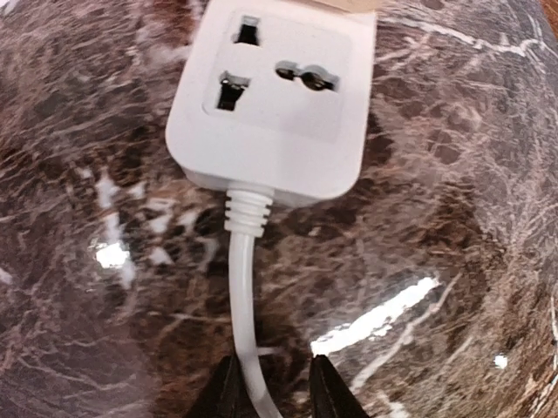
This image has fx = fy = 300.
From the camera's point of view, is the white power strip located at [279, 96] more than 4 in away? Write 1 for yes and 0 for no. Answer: 0
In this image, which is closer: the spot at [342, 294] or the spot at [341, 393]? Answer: It looks like the spot at [341, 393] is nearer.
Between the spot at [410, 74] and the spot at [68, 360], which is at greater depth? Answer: Looks like the spot at [410, 74].
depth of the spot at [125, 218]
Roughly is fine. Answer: Somewhere near 4 in.
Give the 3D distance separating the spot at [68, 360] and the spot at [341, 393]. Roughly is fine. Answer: Around 4 in.
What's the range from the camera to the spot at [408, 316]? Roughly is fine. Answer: Looks like 4 in.
